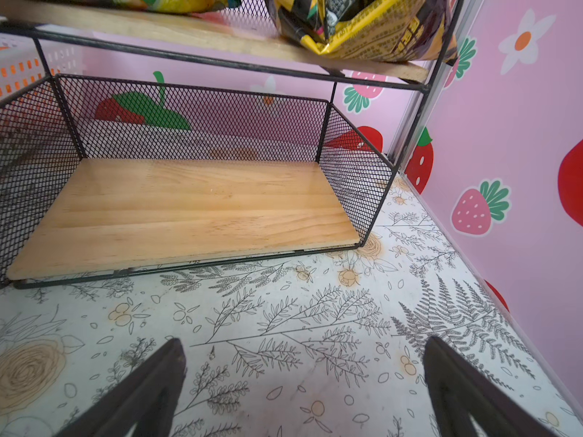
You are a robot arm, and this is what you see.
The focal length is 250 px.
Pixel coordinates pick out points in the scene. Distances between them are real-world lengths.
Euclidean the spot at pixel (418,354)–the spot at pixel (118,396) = 20.4 cm.
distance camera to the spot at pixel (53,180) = 27.7 cm.
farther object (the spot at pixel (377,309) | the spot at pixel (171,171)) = The spot at pixel (171,171).
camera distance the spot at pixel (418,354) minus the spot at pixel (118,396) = 12.7 cm.
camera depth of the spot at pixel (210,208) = 26.1 cm.
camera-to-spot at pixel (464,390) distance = 6.9 cm.
